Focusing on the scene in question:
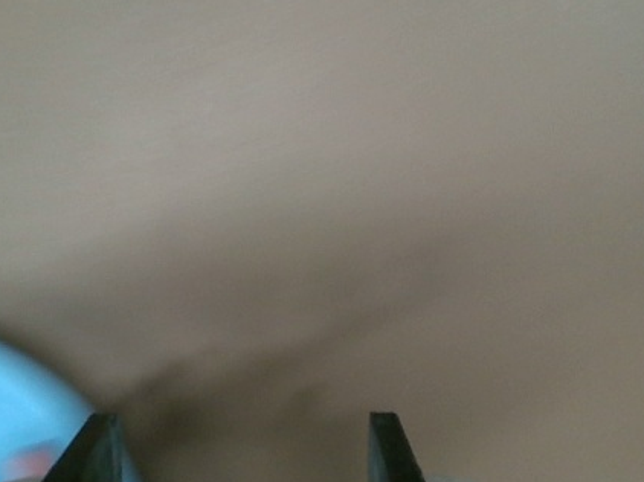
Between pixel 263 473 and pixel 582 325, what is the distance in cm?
14.6

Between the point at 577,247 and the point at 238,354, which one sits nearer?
the point at 238,354

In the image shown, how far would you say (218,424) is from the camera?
0.766 feet

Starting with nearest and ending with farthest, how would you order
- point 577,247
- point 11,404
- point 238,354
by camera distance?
point 11,404, point 238,354, point 577,247

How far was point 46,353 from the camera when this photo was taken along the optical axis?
8.64 inches

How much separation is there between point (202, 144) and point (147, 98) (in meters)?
0.03

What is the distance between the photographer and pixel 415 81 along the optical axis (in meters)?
0.24

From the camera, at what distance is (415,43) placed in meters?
0.24

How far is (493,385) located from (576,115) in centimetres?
11.8

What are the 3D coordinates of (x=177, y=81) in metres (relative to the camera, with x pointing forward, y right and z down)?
(0.222, -0.056, -0.061)

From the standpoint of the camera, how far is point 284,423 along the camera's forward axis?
0.782ft

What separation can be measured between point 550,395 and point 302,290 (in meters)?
0.12

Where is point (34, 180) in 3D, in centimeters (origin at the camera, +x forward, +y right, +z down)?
(21.5, -10.8, -2.3)

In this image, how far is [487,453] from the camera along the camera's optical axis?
0.835ft

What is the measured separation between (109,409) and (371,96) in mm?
160

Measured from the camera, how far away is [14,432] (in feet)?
0.68

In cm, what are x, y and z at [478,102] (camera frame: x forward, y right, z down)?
(24.3, 6.3, -5.6)

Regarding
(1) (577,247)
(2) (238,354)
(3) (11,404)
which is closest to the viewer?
(3) (11,404)

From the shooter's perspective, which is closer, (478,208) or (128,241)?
(128,241)

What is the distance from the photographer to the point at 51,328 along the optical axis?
0.718 feet

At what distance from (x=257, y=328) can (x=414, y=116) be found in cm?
10.5

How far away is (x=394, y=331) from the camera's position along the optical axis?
244 millimetres
